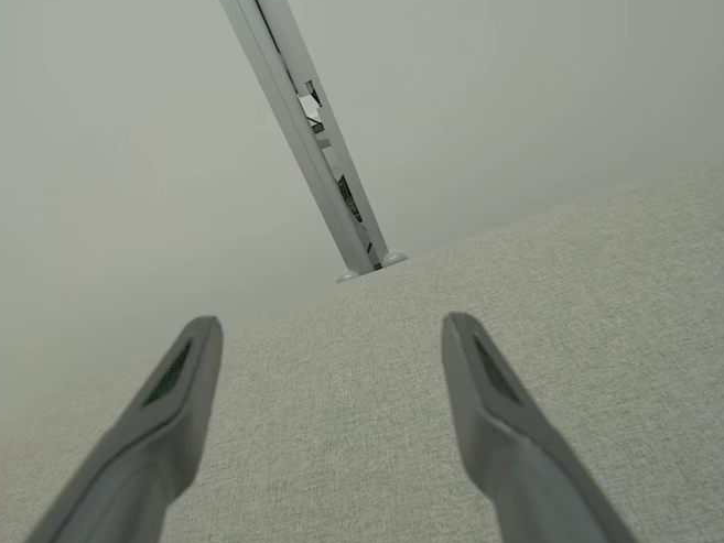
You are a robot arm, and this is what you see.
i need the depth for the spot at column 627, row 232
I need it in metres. From the lens, the spot at column 627, row 232 is about 0.387 metres away.
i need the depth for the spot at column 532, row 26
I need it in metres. From the lens, the spot at column 532, row 26 is about 0.634 metres away.
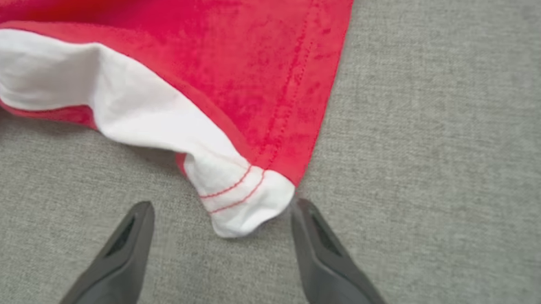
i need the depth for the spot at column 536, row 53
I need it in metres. From the lens, the spot at column 536, row 53 is about 0.144 metres away.
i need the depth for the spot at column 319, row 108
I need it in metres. From the lens, the spot at column 319, row 108 is about 0.134 metres away.
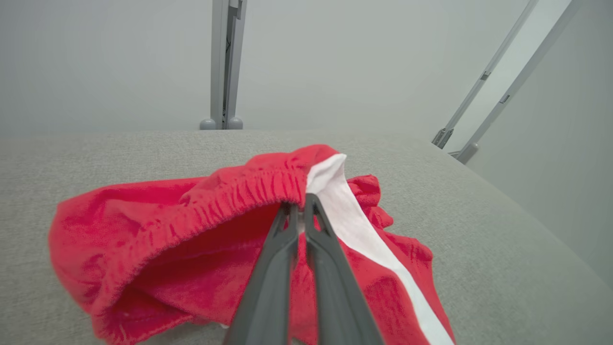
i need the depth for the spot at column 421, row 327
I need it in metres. From the lens, the spot at column 421, row 327 is about 0.136 metres away.
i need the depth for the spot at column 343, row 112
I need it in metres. From the lens, the spot at column 343, row 112 is about 0.782 metres away.
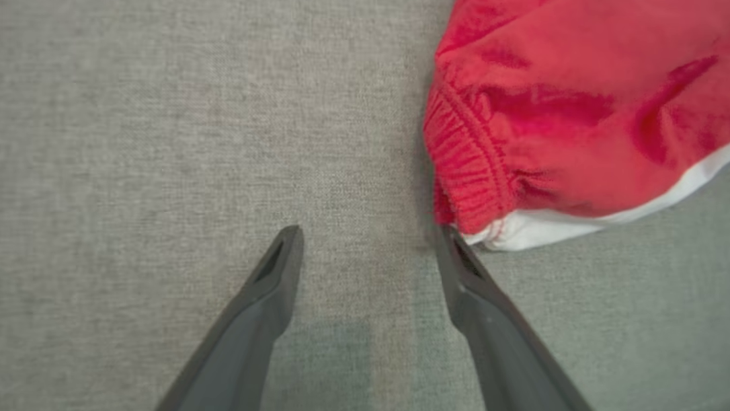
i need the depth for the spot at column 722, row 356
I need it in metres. From the lens, the spot at column 722, row 356 is about 0.141 metres away.
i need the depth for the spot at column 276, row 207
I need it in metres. From the lens, the spot at column 276, row 207 is about 0.113 metres away.
